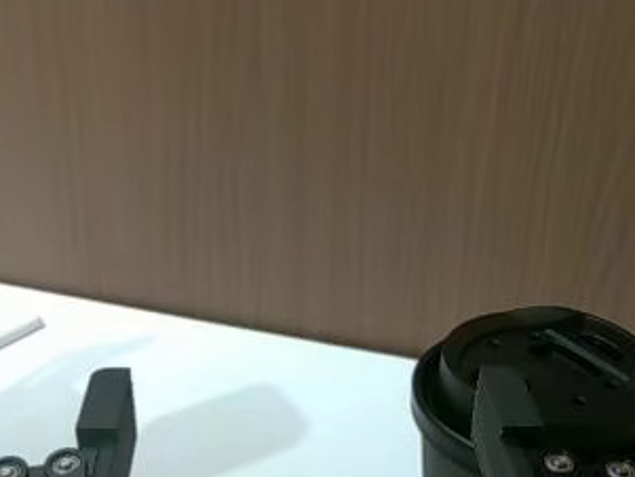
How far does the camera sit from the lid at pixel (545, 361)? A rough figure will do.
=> Approximately 11 in
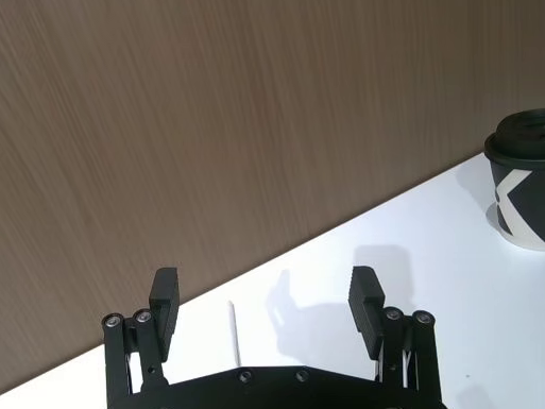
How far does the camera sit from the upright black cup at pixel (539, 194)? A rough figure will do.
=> Approximately 14 in
